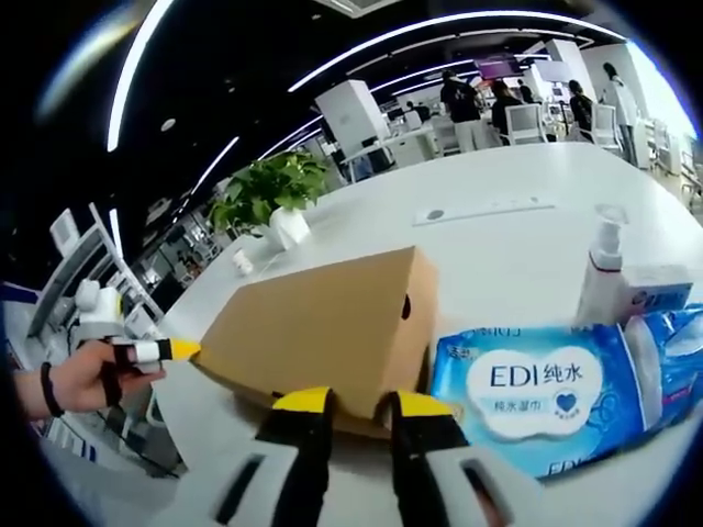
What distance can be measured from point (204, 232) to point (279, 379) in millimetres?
6766

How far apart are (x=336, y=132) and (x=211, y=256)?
423.1 centimetres

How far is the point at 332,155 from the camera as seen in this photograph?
5.119 meters

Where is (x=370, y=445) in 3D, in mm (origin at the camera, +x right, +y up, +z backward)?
(8, -143, -166)

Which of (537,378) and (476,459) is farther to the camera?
(537,378)

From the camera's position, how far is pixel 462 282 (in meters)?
0.271

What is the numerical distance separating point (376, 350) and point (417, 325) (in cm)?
4.0

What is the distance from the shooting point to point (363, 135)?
14.999ft

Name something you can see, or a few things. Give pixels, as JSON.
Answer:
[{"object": "blue wipes pack", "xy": [549, 396]}, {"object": "pump bottle", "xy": [601, 273]}, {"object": "small carton", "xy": [656, 295]}]

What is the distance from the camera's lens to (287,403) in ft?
0.304

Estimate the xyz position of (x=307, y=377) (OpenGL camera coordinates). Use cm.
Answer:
(-3.3, -5.8, -13.1)

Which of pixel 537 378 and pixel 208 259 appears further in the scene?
pixel 208 259

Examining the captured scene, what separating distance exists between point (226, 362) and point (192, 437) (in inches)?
9.19

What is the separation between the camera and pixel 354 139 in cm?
468.7

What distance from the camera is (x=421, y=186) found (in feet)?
2.070

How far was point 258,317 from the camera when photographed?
20.6 cm

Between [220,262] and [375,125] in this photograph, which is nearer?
[220,262]

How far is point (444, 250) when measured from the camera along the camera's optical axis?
0.339 m
